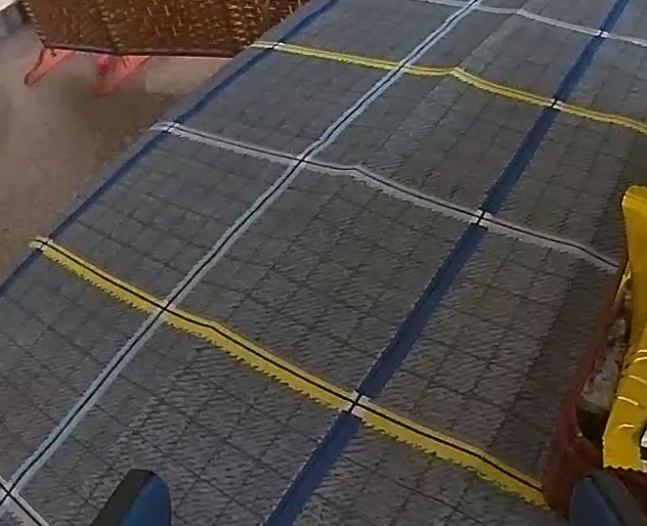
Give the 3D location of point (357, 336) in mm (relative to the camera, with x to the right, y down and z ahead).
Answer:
(14, 30, 241)

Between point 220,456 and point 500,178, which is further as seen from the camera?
point 500,178

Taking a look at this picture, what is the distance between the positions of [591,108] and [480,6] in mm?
154

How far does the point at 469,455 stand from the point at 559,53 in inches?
11.30

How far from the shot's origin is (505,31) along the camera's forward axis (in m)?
0.39

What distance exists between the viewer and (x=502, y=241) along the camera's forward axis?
0.26 meters

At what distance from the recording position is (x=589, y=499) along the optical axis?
3.66 inches

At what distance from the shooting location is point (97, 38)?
70.32 inches

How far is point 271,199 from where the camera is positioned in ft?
1.01

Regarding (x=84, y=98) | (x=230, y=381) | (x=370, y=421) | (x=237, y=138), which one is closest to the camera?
(x=370, y=421)

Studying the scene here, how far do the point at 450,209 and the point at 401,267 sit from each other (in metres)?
0.04

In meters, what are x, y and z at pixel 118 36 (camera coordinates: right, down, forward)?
(-0.651, -0.720, 1.736)

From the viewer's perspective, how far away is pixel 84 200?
1.104 feet

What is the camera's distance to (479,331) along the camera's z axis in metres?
0.23

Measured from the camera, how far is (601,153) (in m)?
0.29

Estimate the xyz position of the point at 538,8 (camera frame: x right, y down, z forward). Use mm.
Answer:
(159, -198, 411)

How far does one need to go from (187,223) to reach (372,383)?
0.14 meters

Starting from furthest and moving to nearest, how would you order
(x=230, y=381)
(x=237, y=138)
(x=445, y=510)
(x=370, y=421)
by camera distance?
(x=237, y=138) → (x=230, y=381) → (x=370, y=421) → (x=445, y=510)

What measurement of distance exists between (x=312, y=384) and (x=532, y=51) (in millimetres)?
274

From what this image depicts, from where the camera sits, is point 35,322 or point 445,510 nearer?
point 445,510

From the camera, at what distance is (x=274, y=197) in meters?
0.31

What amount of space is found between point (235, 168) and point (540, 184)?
163 millimetres

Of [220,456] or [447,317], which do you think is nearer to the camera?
[220,456]
